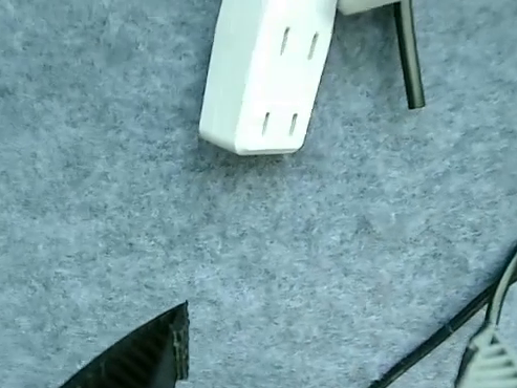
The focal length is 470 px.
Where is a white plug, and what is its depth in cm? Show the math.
Location: (272, 42)
Edges: (210, 63), (319, 82)
Span in the image = √((319 - 210)² + (82 - 63)²) = 111 px
Real span ≈ 3.1 cm
Distance = focal length · real span / span in the image = 470 · 3.1 / 111 = 13.1 cm
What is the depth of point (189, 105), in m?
0.155
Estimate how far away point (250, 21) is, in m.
0.119
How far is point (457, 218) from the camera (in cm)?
17.6
